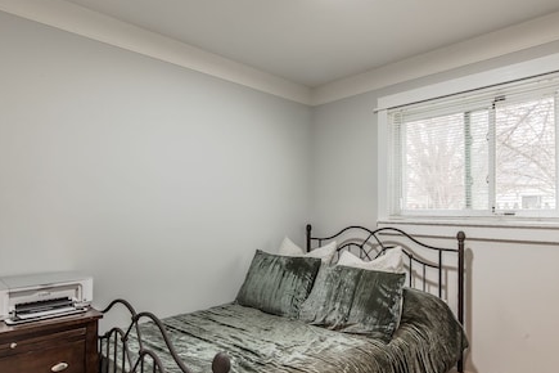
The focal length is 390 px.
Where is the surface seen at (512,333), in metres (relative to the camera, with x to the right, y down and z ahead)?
(1.51, 0.95, 2.45)

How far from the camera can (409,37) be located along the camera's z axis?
2675 mm

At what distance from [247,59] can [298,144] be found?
941 mm

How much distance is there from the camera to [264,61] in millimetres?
3125

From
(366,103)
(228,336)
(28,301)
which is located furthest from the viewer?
(366,103)

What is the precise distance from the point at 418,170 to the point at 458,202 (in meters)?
0.40

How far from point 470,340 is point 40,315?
2631 mm

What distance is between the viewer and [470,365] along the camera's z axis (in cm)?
263

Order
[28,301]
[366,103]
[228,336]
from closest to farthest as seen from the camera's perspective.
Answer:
[28,301] < [228,336] < [366,103]

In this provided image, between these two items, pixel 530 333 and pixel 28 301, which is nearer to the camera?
pixel 28 301

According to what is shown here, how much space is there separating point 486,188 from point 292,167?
1629 mm

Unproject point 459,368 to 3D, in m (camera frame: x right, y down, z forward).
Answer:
(1.23, 1.24, 2.57)

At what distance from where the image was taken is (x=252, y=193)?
3.27m

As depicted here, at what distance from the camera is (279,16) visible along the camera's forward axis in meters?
2.41

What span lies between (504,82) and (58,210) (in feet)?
9.45

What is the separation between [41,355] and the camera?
5.64ft

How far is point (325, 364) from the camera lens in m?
1.79

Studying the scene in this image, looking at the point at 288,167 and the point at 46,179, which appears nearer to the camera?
the point at 46,179

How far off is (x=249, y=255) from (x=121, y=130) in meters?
1.41

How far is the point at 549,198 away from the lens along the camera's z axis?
7.84ft

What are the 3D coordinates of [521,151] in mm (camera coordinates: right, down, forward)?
(1583, -229, 2526)

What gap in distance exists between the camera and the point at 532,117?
249cm

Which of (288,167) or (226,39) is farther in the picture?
(288,167)
